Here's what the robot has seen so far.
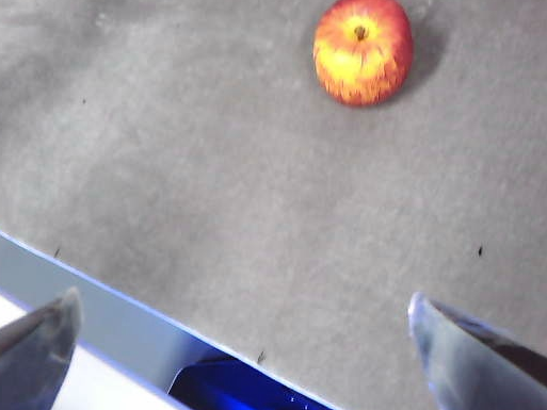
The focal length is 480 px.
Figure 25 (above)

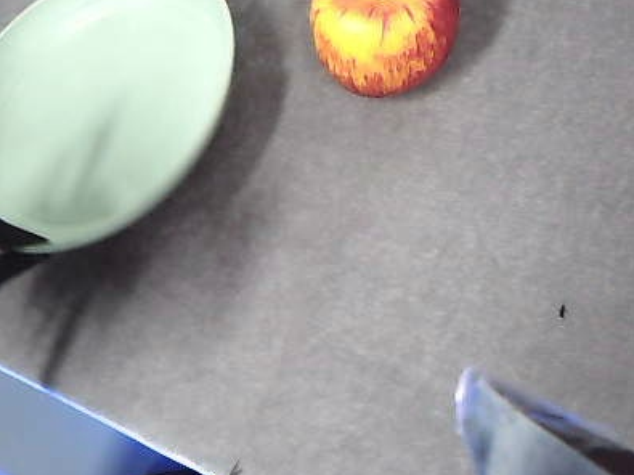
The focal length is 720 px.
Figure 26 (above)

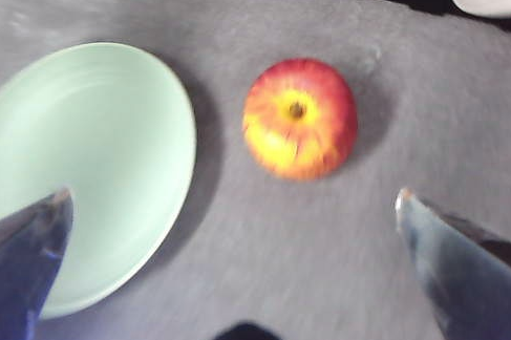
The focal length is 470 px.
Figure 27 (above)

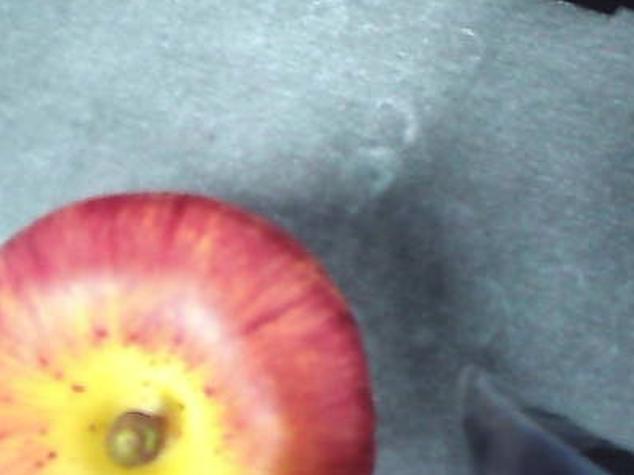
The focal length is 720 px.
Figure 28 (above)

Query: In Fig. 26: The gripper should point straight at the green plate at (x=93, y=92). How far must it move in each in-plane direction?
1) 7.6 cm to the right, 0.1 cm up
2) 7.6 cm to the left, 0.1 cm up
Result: 2)
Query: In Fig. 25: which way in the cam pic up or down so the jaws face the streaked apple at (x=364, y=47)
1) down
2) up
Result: 2)
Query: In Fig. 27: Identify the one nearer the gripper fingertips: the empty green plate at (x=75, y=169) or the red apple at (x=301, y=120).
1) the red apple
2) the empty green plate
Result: 1)
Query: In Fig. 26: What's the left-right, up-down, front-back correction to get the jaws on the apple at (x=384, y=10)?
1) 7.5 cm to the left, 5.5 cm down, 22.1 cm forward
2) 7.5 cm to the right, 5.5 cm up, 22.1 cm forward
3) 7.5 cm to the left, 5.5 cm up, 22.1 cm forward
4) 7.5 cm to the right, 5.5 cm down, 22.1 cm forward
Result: 2)
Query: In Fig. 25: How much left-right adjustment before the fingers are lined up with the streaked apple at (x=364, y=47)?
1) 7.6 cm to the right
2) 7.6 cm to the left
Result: 1)
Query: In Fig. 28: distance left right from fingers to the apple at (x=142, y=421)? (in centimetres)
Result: 1.0 cm to the left
